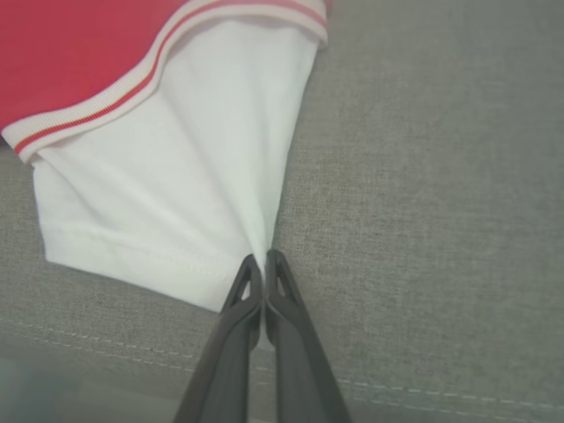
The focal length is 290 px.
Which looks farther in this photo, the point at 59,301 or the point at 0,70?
the point at 0,70

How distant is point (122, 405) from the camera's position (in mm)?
113

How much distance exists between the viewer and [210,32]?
131mm

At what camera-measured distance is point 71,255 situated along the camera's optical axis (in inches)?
4.78

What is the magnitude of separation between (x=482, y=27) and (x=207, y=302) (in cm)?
15.5

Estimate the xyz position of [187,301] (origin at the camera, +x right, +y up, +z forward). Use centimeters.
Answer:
(-3.8, -3.6, 11.2)

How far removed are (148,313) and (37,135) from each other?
99mm

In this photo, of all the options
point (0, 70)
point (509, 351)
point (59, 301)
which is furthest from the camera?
point (0, 70)

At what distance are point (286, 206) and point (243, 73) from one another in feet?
0.20

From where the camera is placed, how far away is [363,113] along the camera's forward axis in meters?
0.12

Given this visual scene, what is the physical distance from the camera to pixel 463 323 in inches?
3.86

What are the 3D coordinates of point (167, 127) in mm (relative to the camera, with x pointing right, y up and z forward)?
(-51, 37, 128)

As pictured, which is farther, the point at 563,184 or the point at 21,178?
the point at 21,178

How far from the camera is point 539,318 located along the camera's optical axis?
0.313 feet

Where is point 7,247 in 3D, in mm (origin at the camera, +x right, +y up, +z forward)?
(-134, -17, 127)

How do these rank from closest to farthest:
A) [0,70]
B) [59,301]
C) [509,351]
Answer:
1. [509,351]
2. [59,301]
3. [0,70]

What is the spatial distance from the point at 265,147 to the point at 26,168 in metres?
0.12

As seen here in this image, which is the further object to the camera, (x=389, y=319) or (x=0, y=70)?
(x=0, y=70)

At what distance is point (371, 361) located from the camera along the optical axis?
99 mm

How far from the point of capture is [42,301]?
12.0 cm

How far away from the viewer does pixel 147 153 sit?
0.13m

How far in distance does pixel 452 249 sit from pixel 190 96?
0.12m

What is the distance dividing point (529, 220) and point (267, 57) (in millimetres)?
115
